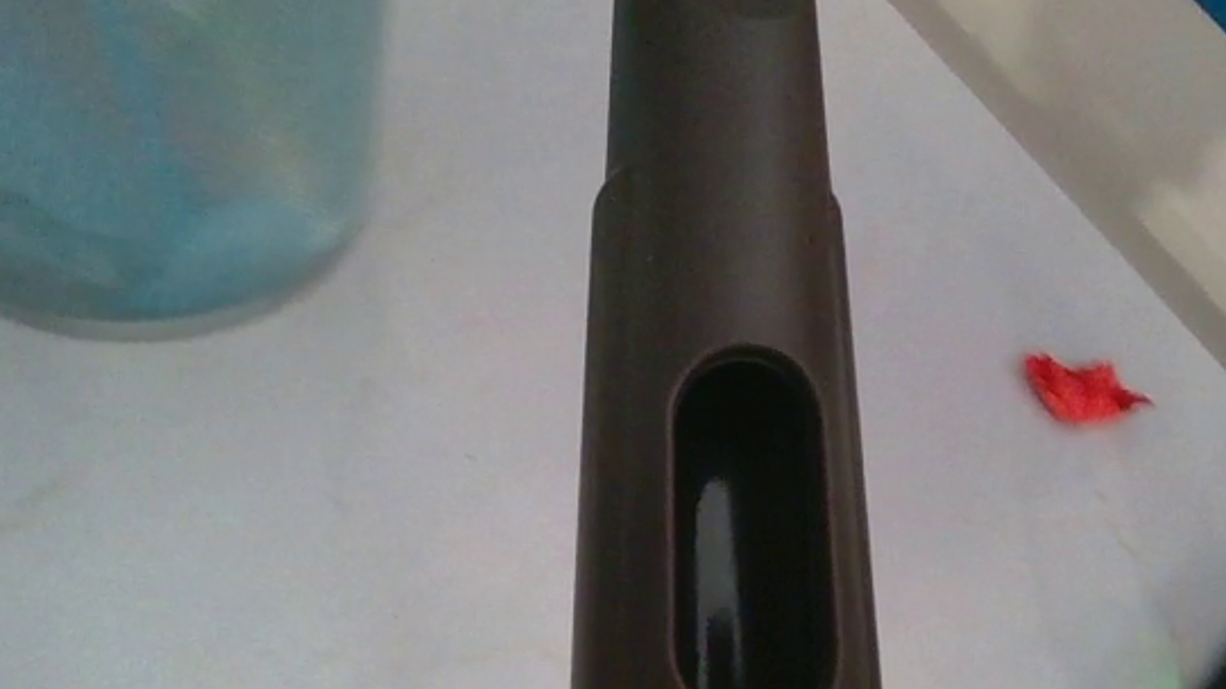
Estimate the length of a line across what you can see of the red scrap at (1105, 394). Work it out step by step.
Actual size ≈ 8.1 cm
Edges: (1031, 386), (1150, 400)
Size in the image = √((1150 − 1031)² + (400 − 386)²) = 120 px
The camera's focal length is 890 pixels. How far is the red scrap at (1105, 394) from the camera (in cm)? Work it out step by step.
Distance from the camera = focal length × actual size / size in the image = 890 × 8.1 / 120 = 60.1 cm
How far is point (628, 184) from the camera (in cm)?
7.9
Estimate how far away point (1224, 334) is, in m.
0.690
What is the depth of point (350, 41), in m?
0.364
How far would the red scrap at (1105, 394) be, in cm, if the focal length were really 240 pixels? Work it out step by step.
Distance from the camera = focal length × actual size / size in the image = 240 × 8.1 / 120 = 16.2 cm
